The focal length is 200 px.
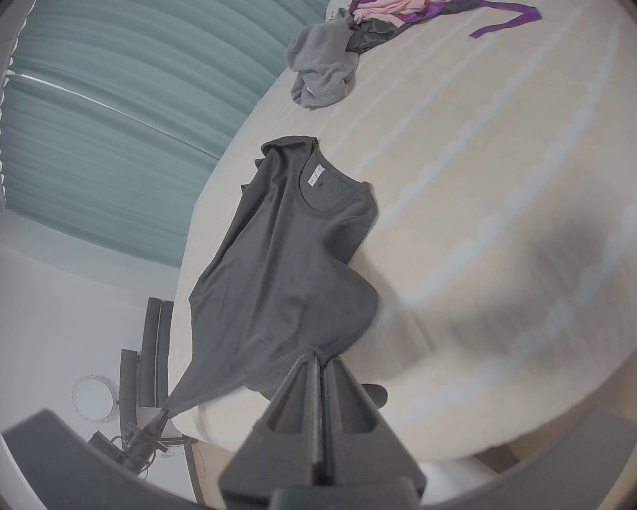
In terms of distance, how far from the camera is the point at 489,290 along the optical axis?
0.348ft

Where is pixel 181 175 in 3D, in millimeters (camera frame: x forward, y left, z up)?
(1431, 1186, 690)

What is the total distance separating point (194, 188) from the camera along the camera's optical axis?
1574 millimetres

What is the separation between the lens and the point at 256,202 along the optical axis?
37.3 cm

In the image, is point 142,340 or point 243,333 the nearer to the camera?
point 243,333

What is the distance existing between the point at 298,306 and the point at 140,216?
7.448ft

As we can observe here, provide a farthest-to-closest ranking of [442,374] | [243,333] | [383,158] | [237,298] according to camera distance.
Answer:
[237,298] > [243,333] > [383,158] > [442,374]

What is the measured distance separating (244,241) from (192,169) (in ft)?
5.105

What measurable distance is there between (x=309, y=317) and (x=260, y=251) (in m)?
0.169

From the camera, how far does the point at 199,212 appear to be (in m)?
1.034

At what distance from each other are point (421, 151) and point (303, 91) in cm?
33.8

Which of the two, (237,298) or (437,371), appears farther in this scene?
(237,298)

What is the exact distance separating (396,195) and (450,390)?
167 mm

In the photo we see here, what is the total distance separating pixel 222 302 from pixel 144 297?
2330 millimetres

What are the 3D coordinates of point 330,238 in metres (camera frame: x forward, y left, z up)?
(0.196, -0.012, 0.016)

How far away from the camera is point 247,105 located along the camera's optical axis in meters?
1.198

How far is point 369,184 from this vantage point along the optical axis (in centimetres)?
20.5

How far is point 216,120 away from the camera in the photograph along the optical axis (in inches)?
47.56

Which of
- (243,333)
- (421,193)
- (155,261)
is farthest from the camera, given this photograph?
(155,261)

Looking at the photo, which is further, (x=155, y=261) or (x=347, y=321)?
(x=155, y=261)

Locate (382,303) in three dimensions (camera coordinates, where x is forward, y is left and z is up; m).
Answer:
(0.159, -0.054, -0.040)

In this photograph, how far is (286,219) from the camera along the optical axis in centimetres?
28.6

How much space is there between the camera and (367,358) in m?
0.154
